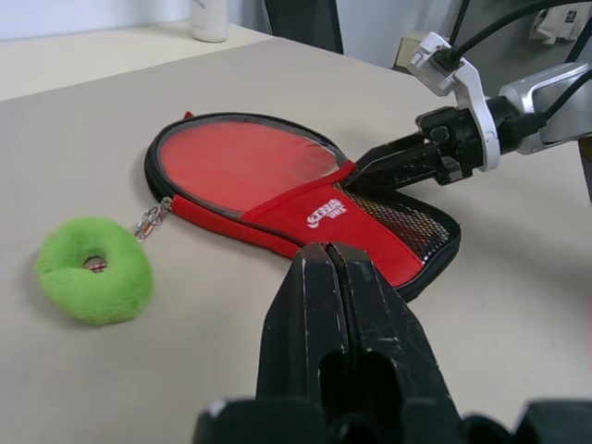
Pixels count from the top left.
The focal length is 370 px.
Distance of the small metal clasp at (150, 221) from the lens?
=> roughly 26.2 centimeters
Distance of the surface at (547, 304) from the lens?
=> roughly 27.7 centimeters
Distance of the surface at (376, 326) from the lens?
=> roughly 6.3 centimeters
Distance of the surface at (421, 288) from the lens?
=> roughly 25.3 centimeters
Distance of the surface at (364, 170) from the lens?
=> roughly 32.2 centimeters
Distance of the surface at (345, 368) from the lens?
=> roughly 6.1 centimeters
